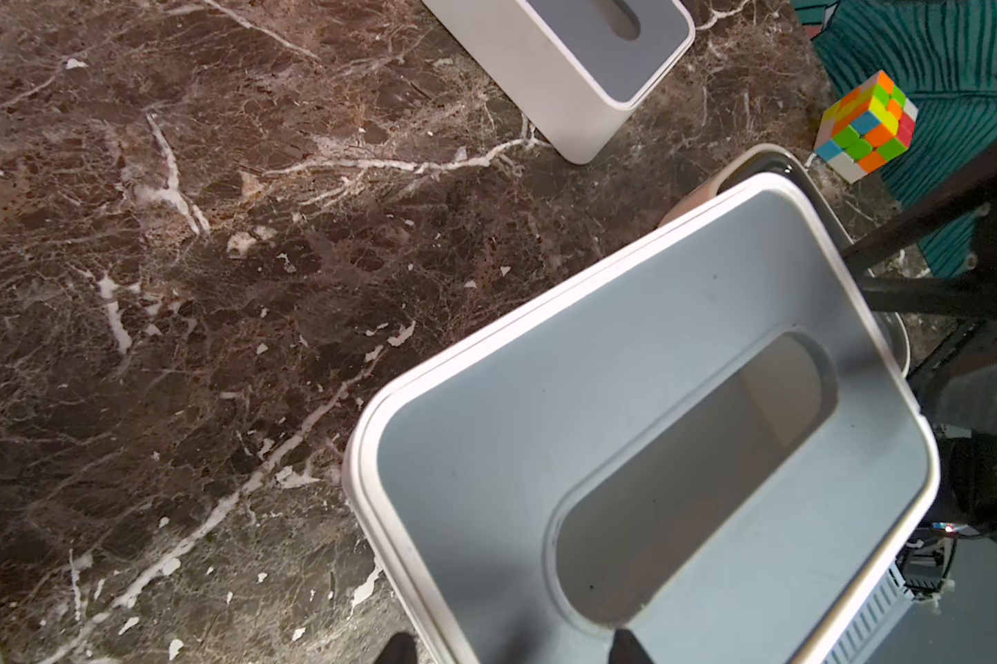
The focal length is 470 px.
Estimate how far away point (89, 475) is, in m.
0.223
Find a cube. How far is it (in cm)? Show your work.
Position in the image: (866, 130)
Edge pixels: (842, 97), (889, 161)
Size in the image = √((889 - 842)² + (161 - 97)²) = 79 px
True size ≈ 7.5 cm
Depth = focal length × true size / size in the image = 470 × 7.5 / 79 = 44.6 cm
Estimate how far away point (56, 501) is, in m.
0.217
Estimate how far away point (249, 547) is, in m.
0.241
